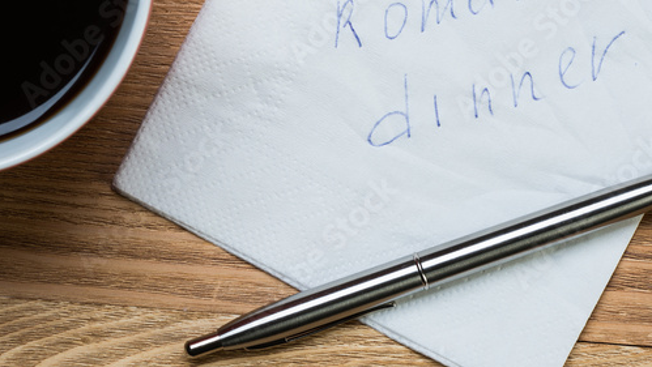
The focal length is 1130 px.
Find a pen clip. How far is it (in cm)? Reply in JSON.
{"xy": [319, 328], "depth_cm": 28.3}
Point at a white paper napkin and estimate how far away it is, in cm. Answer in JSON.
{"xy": [429, 85], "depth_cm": 28.8}
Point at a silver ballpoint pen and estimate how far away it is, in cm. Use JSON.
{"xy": [450, 263], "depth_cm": 28.2}
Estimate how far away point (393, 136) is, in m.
0.287
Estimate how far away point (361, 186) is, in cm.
28.6
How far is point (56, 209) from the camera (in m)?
0.285
